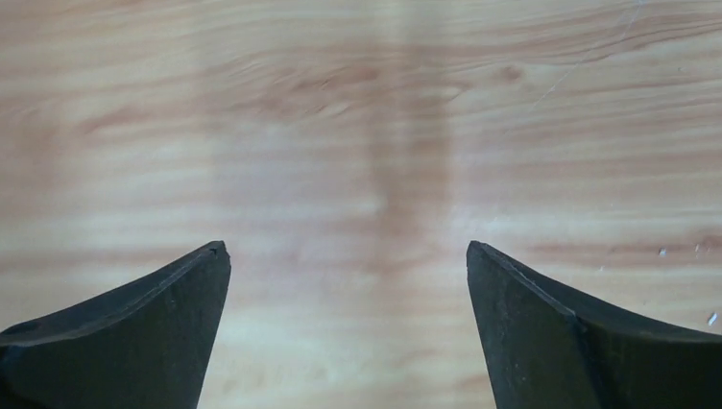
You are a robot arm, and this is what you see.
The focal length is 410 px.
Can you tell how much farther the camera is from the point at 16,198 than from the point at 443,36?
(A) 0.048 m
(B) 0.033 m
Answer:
A
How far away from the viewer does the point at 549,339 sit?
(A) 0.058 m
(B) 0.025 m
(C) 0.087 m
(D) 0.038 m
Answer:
C
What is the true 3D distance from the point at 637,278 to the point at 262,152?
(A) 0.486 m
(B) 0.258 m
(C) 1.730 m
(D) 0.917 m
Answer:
B
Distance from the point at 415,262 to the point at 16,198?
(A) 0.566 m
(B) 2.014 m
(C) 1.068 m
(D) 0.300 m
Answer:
D
